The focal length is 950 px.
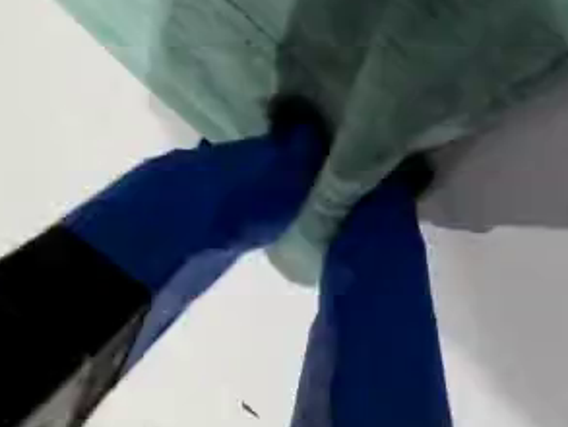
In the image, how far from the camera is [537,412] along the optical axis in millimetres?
158

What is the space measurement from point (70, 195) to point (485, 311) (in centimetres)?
8.9

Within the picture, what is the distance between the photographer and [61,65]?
17.9 cm

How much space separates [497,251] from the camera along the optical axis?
5.77 inches

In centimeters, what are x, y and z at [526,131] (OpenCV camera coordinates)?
(3.5, -1.2, 13.4)

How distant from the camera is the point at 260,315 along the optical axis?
183 millimetres

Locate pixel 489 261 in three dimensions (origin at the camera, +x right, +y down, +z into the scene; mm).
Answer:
(32, 8, 148)

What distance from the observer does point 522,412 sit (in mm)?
160

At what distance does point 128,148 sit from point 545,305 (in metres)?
0.082

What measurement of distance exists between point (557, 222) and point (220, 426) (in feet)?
0.323

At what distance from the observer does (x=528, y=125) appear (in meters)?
0.133

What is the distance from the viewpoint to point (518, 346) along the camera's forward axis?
15.4 cm

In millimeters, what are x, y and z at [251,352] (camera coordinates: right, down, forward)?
(-7, 28, 190)

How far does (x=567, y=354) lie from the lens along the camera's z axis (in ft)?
0.488

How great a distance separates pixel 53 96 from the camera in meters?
0.183
